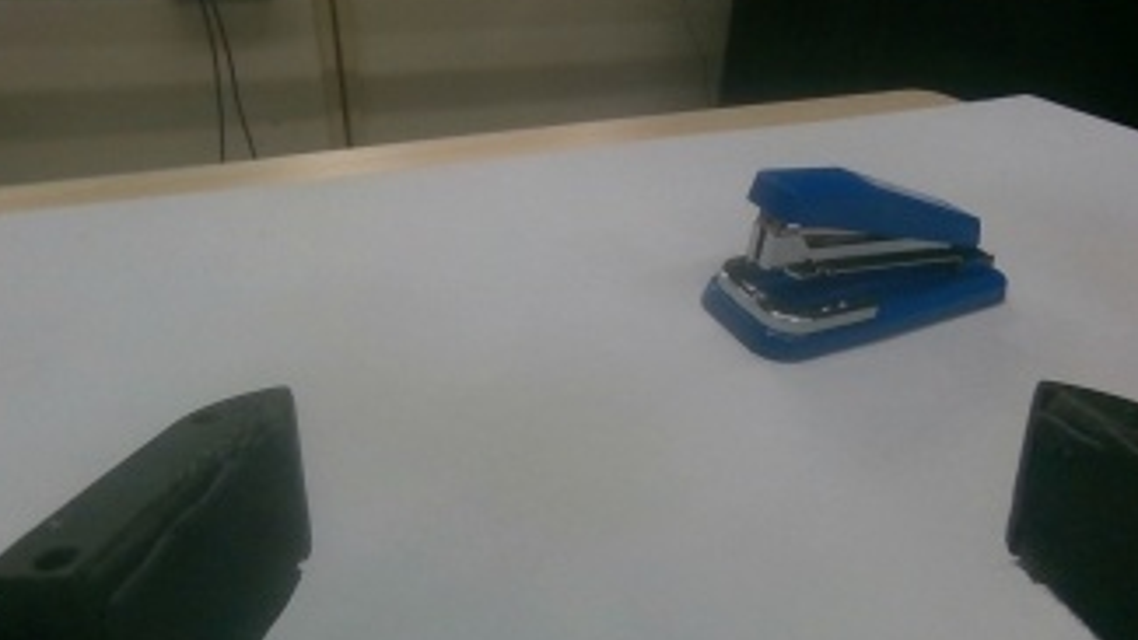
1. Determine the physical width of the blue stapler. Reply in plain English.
0.07 m or so.
